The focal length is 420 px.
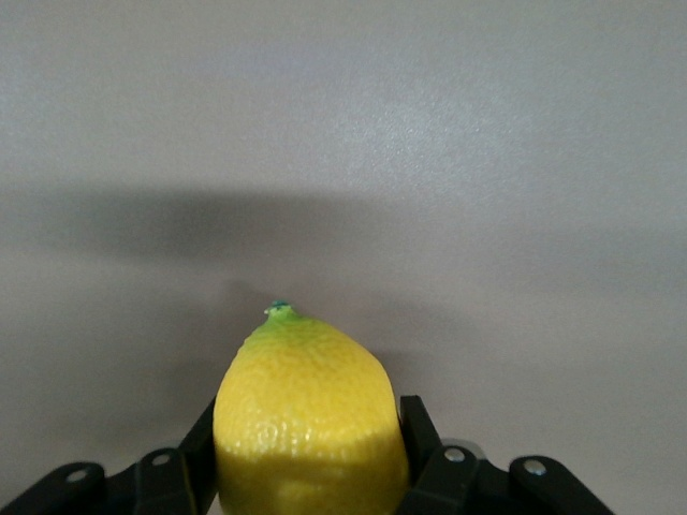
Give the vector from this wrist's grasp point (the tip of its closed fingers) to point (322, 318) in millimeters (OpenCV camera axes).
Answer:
(0, -32, 31)

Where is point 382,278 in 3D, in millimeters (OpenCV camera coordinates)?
(17, 9, 192)

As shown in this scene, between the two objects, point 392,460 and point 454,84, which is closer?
point 392,460

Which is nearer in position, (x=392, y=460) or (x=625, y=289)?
(x=392, y=460)

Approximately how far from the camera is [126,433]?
0.20 metres

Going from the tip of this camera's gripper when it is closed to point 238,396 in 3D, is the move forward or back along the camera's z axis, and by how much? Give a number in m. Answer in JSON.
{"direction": "back", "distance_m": 0.049}

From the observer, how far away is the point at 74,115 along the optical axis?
0.18 metres

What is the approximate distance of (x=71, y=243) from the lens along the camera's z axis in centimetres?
18.6

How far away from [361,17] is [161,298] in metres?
0.15

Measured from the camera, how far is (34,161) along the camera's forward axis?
0.18 metres

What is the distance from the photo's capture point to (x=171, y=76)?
174mm

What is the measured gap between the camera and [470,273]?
19.2cm

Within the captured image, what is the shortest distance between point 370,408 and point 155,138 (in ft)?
0.47

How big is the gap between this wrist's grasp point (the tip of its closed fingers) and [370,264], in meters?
0.07

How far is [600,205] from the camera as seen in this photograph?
18.8 cm

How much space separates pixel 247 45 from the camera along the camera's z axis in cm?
17.2

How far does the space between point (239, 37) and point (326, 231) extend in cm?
8.9

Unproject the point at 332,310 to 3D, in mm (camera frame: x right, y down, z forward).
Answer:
(-6, 24, 194)

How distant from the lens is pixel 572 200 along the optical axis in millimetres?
187

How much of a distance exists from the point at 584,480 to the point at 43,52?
1.063 ft

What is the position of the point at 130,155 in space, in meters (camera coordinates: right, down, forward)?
(-0.094, -0.045, 0.179)

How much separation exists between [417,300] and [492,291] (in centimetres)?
3.6

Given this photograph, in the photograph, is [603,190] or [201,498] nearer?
[201,498]

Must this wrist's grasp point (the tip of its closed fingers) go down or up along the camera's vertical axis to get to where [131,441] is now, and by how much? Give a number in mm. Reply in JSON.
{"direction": "down", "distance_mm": 31}

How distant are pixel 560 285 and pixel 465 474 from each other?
0.406 ft
